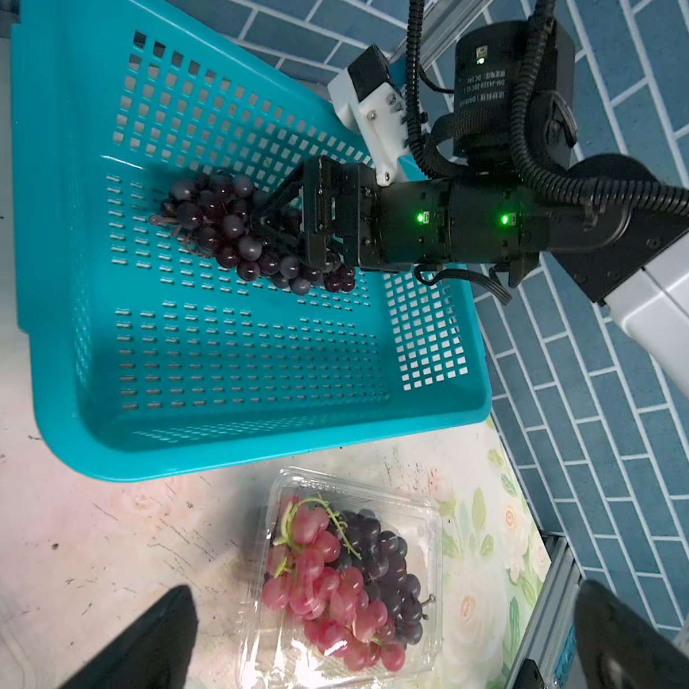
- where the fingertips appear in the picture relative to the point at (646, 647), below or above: above
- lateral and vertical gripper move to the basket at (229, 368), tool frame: 13 centimeters left; 6 centimeters down
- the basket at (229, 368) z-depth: 32 centimeters
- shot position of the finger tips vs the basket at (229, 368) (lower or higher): lower
